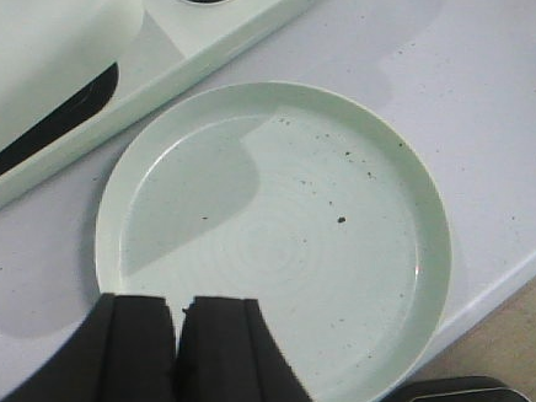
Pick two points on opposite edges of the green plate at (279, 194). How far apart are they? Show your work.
True span ≈ 18.3 cm
Edges: (132, 142), (439, 315)
Span in the image = √((439 - 132)² + (315 - 142)²) = 352 px
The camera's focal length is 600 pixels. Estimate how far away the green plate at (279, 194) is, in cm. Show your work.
Depth = focal length · true span / span in the image = 600 · 18.3 / 352 = 31.2 cm
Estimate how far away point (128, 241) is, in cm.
33.4
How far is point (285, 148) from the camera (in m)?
0.35
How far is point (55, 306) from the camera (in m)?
0.33
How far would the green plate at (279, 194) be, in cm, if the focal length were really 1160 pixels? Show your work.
Depth = focal length · true span / span in the image = 1160 · 18.3 / 352 = 60.3 cm
